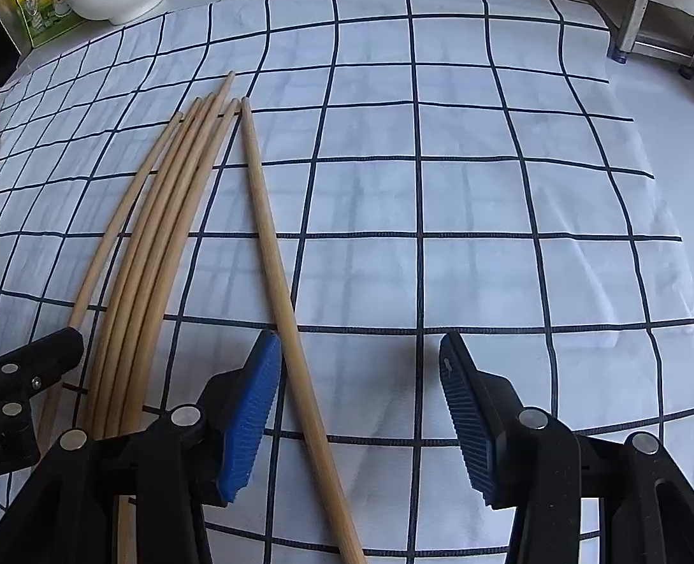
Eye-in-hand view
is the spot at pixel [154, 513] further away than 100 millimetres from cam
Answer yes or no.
no
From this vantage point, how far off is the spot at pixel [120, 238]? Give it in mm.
around 169 millimetres
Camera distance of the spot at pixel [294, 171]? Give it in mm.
around 172 millimetres
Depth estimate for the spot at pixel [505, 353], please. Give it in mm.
around 127 millimetres
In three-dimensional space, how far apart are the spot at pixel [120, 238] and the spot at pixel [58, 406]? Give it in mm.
around 87 millimetres
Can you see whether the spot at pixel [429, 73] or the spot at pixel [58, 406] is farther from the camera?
the spot at pixel [429, 73]
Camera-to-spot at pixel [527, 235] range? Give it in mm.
around 144 millimetres
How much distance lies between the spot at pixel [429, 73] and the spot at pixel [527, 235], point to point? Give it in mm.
around 112 millimetres
